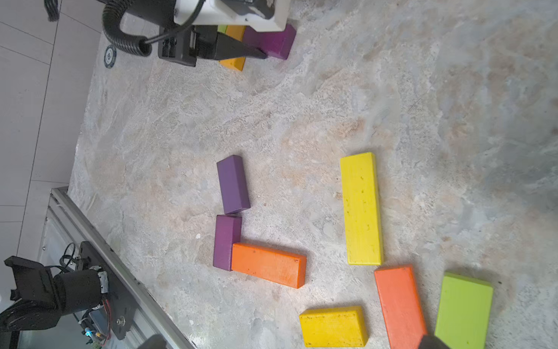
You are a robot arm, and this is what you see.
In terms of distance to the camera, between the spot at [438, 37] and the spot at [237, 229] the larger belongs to the spot at [237, 229].
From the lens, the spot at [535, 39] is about 181 mm away.
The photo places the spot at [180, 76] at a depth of 406 mm.
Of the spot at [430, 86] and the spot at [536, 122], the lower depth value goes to the spot at [536, 122].
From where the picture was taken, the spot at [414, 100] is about 221 mm away.
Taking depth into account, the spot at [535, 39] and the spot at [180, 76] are 400 mm apart.
